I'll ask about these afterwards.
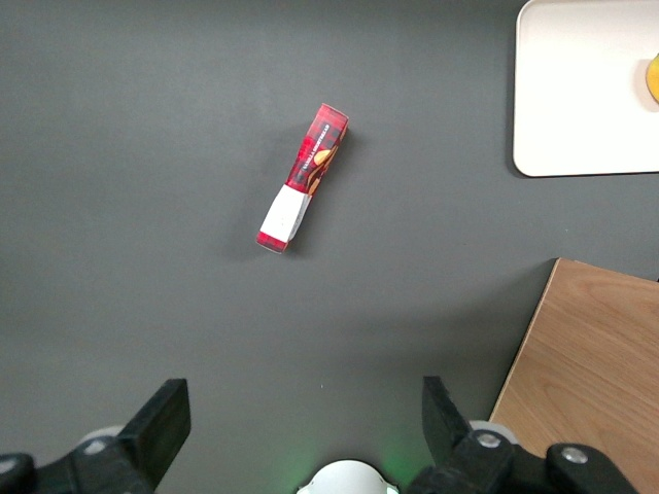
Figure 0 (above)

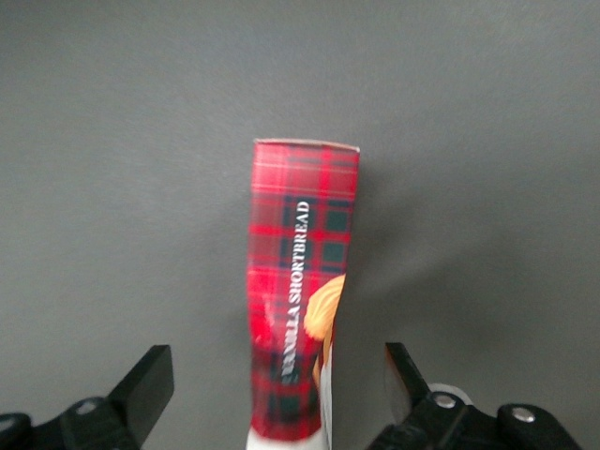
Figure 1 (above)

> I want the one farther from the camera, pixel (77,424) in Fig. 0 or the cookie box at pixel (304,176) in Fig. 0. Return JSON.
{"estimate": "pixel (77,424) in Fig. 0"}
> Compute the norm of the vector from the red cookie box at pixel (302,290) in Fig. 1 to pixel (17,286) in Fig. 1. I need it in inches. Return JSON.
{"estimate_in": 9.0}
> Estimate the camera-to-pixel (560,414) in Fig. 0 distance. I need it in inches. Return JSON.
{"estimate_in": 21.3}
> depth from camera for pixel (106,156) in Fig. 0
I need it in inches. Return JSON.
{"estimate_in": 24.8}
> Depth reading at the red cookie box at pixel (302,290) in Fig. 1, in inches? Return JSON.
{"estimate_in": 5.6}
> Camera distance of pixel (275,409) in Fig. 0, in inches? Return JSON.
{"estimate_in": 27.4}
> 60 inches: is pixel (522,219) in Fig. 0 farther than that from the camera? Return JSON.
{"estimate": false}
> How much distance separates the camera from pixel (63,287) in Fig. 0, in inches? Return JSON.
{"estimate_in": 25.9}
